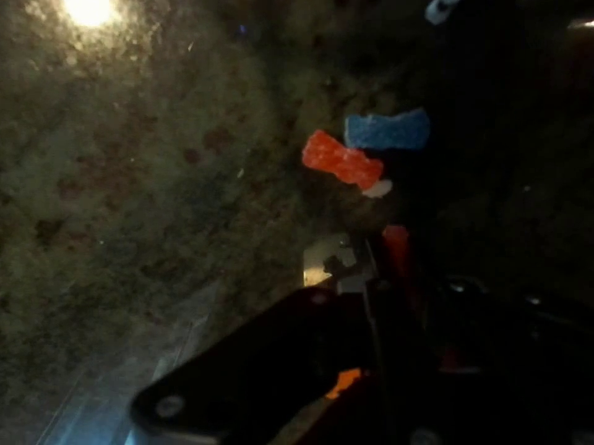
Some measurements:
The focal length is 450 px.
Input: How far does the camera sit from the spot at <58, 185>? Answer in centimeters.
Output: 16.8
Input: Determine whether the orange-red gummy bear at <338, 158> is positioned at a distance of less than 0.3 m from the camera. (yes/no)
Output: Yes.
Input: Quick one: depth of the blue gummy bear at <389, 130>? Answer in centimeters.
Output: 15.8
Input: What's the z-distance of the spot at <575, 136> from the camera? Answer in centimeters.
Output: 16.2
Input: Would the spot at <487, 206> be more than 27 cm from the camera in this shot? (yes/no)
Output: No.
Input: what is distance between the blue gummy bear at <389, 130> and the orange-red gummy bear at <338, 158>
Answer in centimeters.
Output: 2.0
